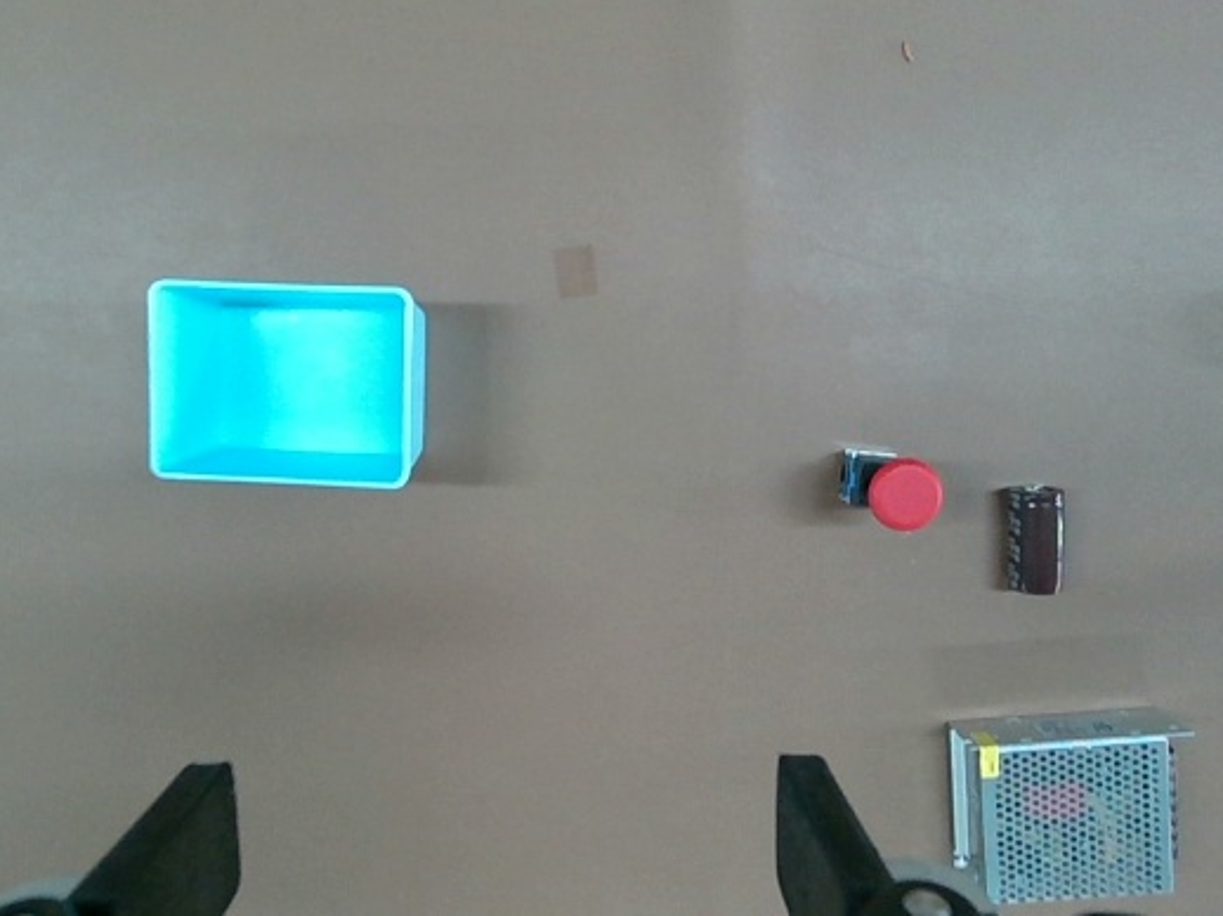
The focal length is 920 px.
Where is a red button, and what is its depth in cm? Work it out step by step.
Position in the image: (905, 496)
Edges: (870, 494), (943, 494)
Apparent span = 943 - 870 = 73 px
Actual span ~ 3.8 cm
Distance from the camera = focal length * actual span / apparent span = 920 * 3.8 / 73 = 47.9 cm
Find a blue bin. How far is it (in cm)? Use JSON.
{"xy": [282, 383], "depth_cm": 55.6}
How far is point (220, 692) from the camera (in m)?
0.579
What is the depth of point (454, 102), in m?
0.537
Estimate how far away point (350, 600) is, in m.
0.570
